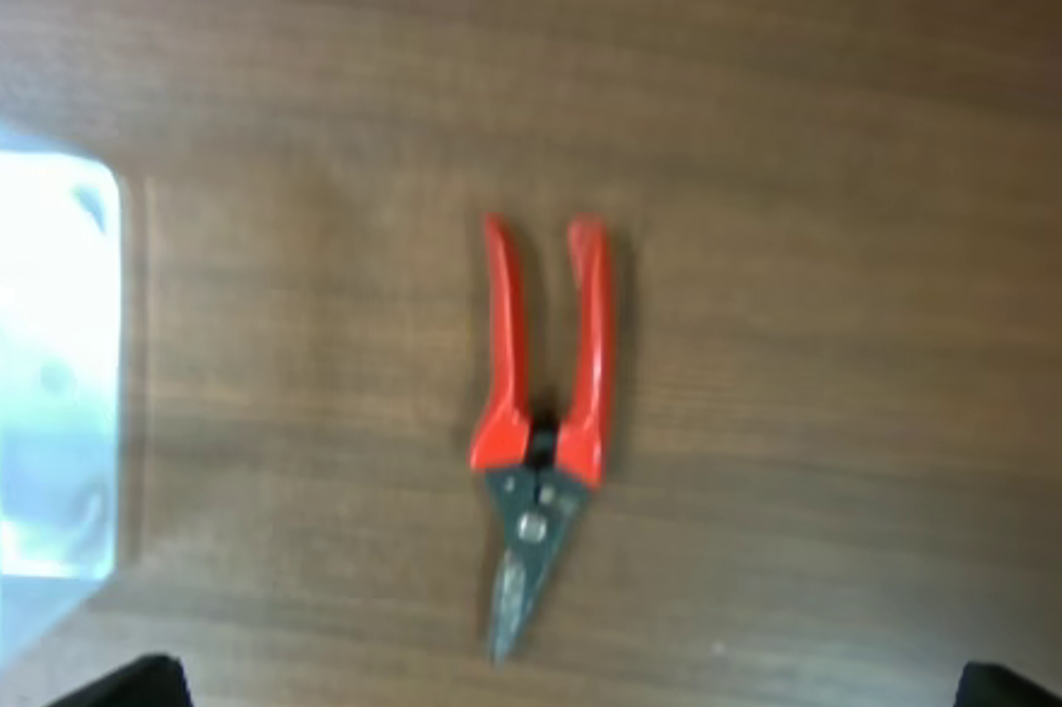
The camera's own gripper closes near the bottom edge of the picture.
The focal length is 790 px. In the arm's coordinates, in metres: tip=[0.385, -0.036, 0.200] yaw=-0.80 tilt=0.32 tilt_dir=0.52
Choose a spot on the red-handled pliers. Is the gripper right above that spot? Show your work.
Red-handled pliers: at (537, 454)
Where the gripper would land: (534, 441)
Gap right in the image: about 0.001 m
Gap up in the image: about -0.006 m
Image right, in the arm's axes = (cos(yaw), sin(yaw)) = (cos(-0.80), sin(-0.80)) = (0.697, -0.717)
Image up, in the arm's axes = (-sin(yaw), cos(yaw)) = (0.717, 0.697)
Move = gap right * image right + gap up * image up = 0.001 * (0.697, -0.717) + (-0.006) * (0.717, 0.697) = (-0.004, -0.005) m
Goal = tip + move = (0.385, -0.036) + (-0.004, -0.005) = (0.381, -0.041) m
Length of the move = sqrt((-0.004)^2 + (-0.005)^2) = 0.006 m
Lined up (within 0.02 m)? 0.006 < 0.02, so yes
